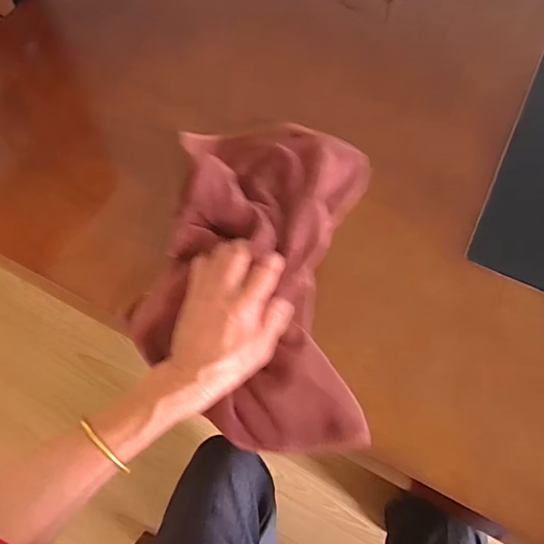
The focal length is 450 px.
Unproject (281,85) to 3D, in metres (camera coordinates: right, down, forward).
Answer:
(0.012, -0.240, 0.591)

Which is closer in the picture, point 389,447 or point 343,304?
point 389,447

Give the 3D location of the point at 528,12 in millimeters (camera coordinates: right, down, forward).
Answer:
(436, -441, 797)

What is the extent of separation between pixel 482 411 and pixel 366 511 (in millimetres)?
684

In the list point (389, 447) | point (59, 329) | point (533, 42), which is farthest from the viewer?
point (59, 329)

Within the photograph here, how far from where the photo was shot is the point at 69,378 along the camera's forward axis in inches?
35.49

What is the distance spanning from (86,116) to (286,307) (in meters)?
0.360

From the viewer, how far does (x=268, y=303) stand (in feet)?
1.312

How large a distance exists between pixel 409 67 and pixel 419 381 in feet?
1.262

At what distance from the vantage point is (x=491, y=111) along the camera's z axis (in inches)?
20.57

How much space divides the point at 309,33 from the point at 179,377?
517 mm

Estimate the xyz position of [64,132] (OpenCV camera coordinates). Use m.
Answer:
(-0.251, -0.168, 0.538)

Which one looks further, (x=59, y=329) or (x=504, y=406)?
(x=59, y=329)

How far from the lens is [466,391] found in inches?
16.06

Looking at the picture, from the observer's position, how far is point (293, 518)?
962 mm

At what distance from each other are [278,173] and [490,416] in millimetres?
307

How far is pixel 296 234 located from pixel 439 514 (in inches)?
15.76

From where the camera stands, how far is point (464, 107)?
524 millimetres

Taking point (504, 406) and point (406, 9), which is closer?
point (504, 406)

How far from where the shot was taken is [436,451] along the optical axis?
38.8 centimetres

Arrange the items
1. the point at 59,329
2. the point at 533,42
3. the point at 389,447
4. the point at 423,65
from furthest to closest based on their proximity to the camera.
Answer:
the point at 59,329
the point at 533,42
the point at 423,65
the point at 389,447

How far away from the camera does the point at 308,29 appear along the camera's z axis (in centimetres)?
64.1

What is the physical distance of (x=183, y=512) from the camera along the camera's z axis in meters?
0.553
